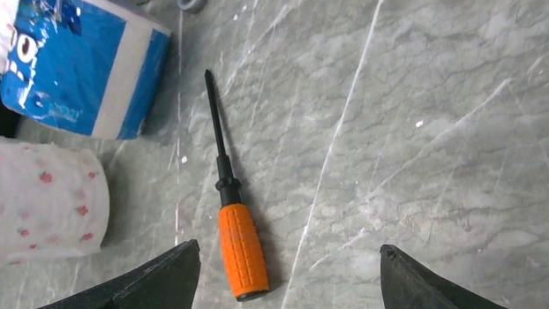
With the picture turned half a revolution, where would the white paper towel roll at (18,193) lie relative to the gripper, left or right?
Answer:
right
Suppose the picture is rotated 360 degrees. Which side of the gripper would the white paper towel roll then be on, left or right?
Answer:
left
